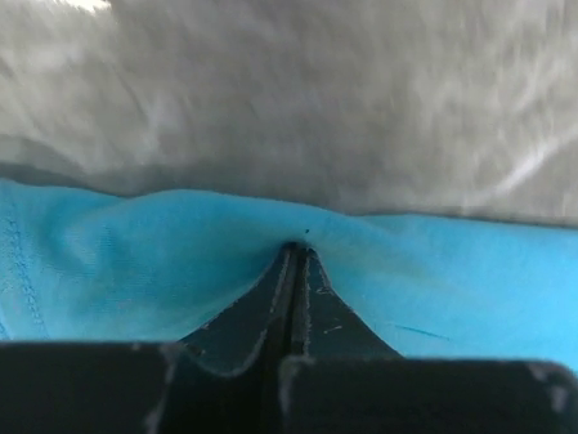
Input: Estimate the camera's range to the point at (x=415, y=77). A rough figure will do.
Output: Roughly 14 centimeters.
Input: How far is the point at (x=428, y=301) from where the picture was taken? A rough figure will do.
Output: Roughly 17 centimeters.
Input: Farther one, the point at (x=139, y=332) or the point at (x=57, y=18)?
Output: The point at (x=139, y=332).
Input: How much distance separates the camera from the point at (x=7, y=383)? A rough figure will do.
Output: Roughly 3 centimeters.
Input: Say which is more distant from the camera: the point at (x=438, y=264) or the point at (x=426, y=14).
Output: The point at (x=438, y=264).
